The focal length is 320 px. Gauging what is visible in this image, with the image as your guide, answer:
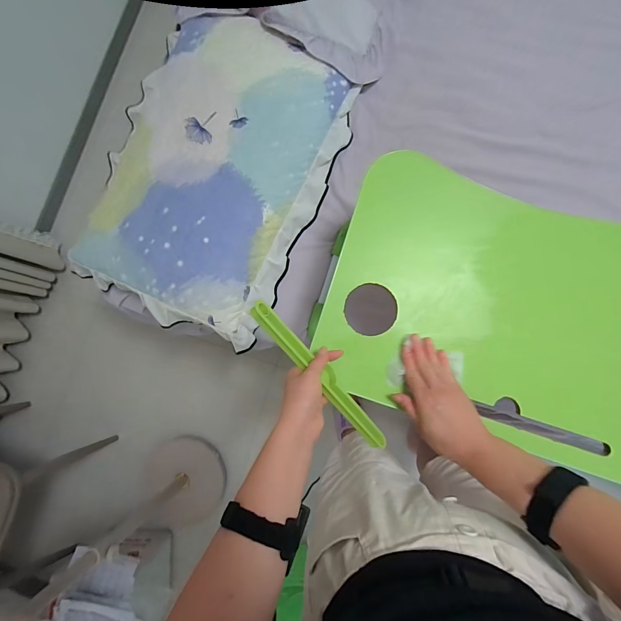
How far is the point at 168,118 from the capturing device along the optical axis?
71.4cm

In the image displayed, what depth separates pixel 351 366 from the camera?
474 millimetres

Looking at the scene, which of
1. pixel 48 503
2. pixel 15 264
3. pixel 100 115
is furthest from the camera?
pixel 100 115

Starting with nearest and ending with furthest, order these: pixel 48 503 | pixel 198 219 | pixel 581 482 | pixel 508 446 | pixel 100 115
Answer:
pixel 581 482 < pixel 508 446 < pixel 198 219 < pixel 48 503 < pixel 100 115

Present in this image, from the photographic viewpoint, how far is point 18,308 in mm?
1259

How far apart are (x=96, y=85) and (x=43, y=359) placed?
124.6 cm

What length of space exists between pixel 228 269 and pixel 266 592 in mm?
528

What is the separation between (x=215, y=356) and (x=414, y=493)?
1140 mm

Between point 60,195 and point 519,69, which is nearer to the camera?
point 519,69

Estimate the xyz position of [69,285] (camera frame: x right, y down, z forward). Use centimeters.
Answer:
(-101.7, -10.8, 134.4)

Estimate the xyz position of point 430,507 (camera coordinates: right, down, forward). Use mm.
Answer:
(139, 228, 368)

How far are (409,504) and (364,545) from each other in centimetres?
7.4

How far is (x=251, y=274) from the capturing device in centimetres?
68.6

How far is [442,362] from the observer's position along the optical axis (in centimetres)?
45.4

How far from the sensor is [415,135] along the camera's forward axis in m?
0.753

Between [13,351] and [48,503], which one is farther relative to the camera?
[13,351]

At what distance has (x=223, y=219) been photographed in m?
0.672

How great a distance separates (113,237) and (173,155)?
222 millimetres

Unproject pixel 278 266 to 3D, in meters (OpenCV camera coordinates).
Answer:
(-0.072, -0.099, 0.705)

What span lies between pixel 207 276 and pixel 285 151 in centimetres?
32.0

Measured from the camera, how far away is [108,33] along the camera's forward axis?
143.7 centimetres

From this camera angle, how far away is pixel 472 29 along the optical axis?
72.2 cm

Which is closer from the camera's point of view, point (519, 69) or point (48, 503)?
point (519, 69)
